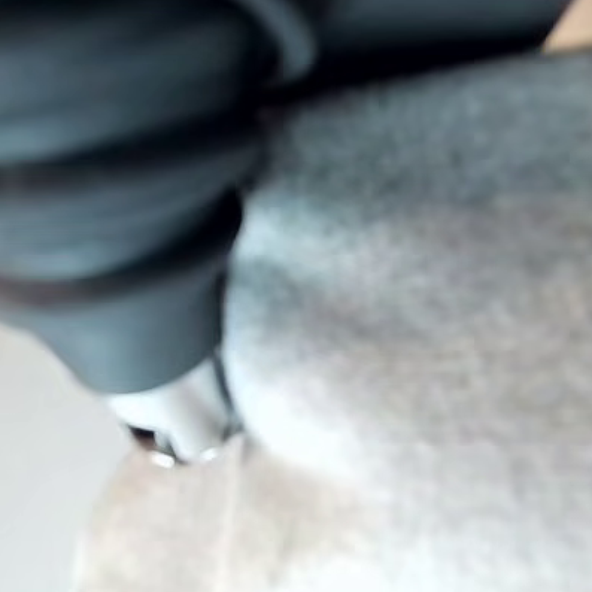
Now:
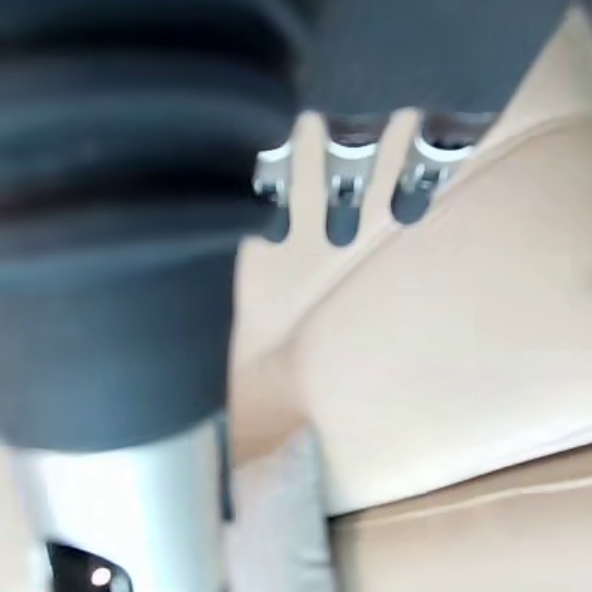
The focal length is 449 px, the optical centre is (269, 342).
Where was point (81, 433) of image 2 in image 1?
moved
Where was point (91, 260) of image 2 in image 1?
moved
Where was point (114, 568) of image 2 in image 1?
moved
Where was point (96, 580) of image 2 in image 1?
moved
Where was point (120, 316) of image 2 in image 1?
moved
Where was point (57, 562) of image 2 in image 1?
on the gripper
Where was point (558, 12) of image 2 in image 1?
moved
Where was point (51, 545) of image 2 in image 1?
on the gripper
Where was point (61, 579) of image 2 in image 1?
on the gripper
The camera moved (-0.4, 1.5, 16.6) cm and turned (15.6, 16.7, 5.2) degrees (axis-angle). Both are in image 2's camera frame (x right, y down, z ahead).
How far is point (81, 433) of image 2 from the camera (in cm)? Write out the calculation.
In image 1: it moved, so can't triangulate
Depth by eye ≈ 6.0 cm
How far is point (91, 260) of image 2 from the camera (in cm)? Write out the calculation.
In image 1: it moved, so can't triangulate
Depth by eye ≈ 5.1 cm
